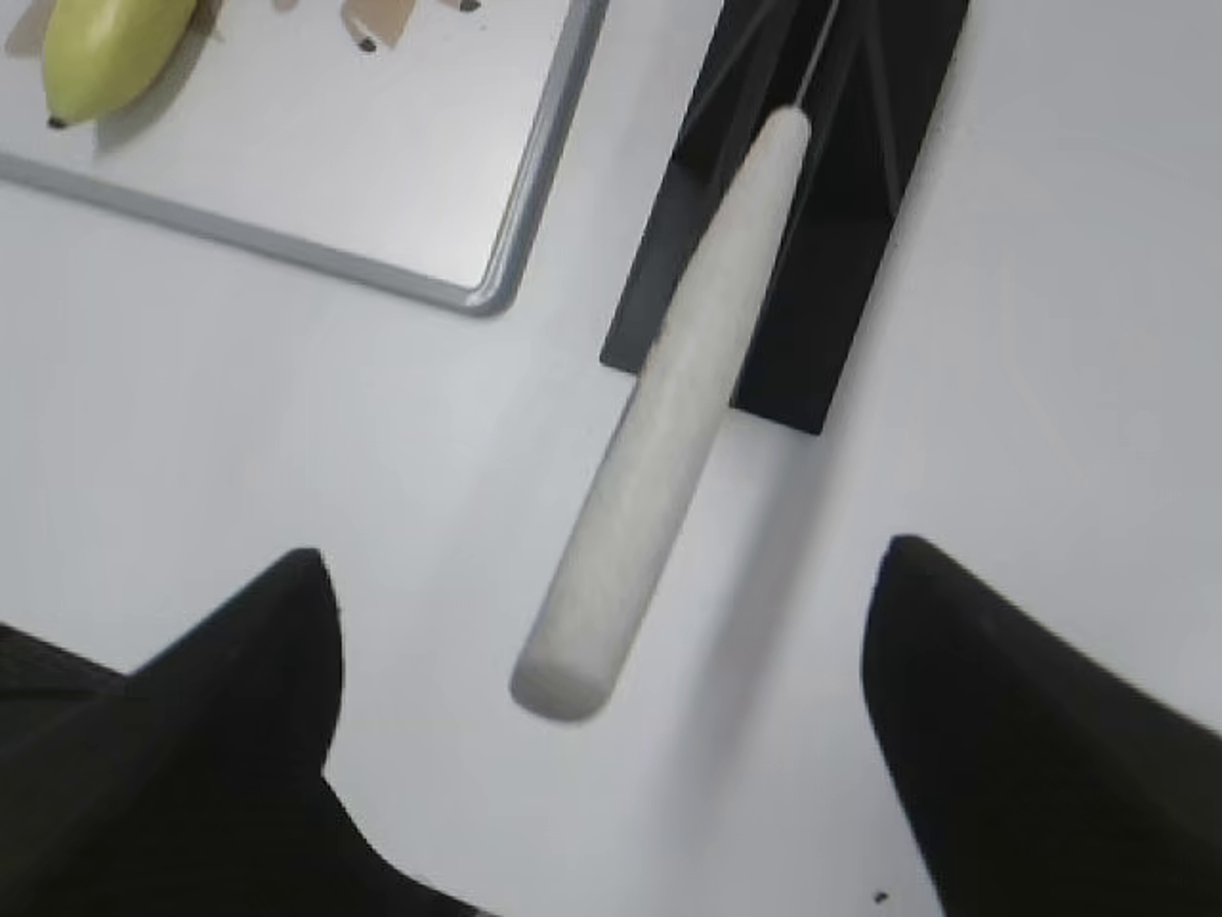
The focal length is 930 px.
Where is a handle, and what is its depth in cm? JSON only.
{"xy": [642, 491], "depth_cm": 17.0}
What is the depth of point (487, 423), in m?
0.323
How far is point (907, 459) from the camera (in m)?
0.307
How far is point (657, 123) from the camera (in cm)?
32.4
